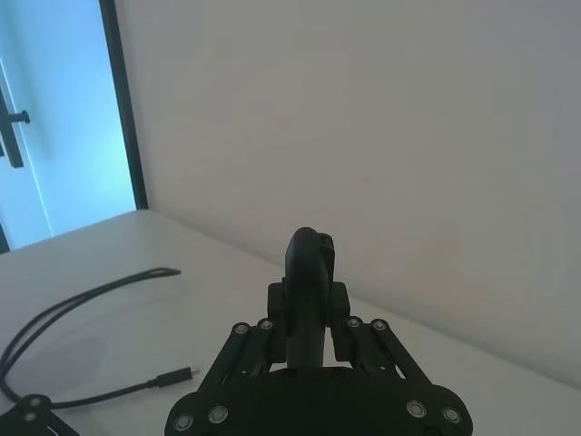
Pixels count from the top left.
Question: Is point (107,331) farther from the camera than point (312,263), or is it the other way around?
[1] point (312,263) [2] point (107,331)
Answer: [2] point (107,331)

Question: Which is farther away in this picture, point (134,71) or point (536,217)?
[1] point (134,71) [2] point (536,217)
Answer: [1] point (134,71)

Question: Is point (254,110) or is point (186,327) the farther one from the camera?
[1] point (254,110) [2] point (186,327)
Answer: [1] point (254,110)

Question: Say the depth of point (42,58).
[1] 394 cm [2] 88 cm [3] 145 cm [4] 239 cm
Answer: [2] 88 cm

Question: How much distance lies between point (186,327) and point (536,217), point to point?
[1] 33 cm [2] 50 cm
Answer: [1] 33 cm

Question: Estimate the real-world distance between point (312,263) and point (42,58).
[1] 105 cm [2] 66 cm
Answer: [1] 105 cm

